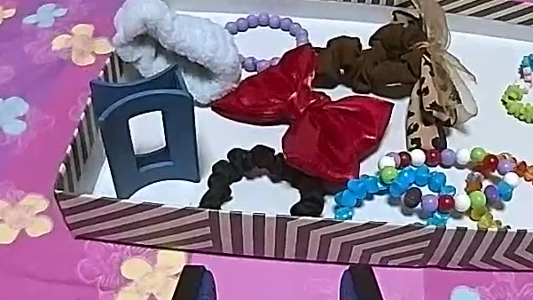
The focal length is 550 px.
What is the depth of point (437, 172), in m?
0.300
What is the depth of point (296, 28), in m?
0.399
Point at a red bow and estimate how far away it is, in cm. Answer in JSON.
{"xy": [331, 135], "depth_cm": 30.1}
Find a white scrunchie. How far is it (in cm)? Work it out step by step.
Pixel: (158, 39)
Edge pixels: (115, 17), (239, 79)
Size in the image = √((239 − 115)² + (79 − 17)²) = 139 px
True size ≈ 8.4 cm
Distance = focal length × true size ÷ size in the image = 550 × 8.4 ÷ 139 = 33.2 cm
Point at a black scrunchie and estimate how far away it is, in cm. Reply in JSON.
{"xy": [242, 163], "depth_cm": 29.4}
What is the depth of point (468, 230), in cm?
23.5
